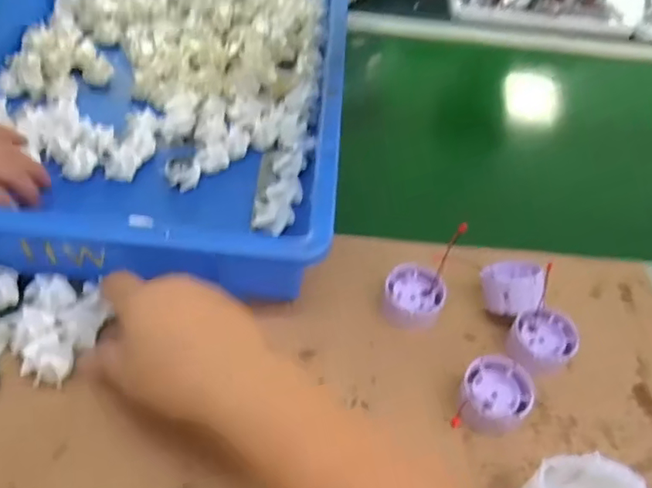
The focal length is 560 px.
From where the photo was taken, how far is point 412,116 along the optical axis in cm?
123.1

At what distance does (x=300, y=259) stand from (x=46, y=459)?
19.8cm

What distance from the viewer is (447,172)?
1252 millimetres

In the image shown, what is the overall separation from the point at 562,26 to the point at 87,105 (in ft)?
2.128

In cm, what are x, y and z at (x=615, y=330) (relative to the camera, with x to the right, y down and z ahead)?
(23.2, 6.9, 45.3)

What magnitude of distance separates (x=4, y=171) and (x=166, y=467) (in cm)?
24.8

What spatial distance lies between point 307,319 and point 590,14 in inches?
27.56

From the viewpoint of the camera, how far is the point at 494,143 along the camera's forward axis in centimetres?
120.7

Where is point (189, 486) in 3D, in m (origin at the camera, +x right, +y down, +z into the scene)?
(-0.083, 0.148, 0.344)

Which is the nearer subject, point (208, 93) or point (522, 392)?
point (522, 392)

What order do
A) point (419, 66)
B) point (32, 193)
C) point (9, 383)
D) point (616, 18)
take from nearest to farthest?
point (9, 383)
point (32, 193)
point (616, 18)
point (419, 66)

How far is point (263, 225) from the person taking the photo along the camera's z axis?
475 mm

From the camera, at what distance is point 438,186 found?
4.137 feet

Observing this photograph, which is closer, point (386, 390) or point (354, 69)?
point (386, 390)

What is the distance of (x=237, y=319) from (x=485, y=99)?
98.7 cm

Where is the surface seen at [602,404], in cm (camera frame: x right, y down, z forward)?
(19.9, 11.5, 40.6)

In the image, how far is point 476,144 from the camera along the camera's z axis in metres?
1.213

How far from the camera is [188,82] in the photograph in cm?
58.6

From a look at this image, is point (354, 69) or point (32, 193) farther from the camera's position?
point (354, 69)

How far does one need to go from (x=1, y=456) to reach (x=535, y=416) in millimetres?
350

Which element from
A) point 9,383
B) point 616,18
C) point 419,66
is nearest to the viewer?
point 9,383

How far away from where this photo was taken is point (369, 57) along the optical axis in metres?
0.938

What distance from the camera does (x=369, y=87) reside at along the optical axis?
0.977 metres
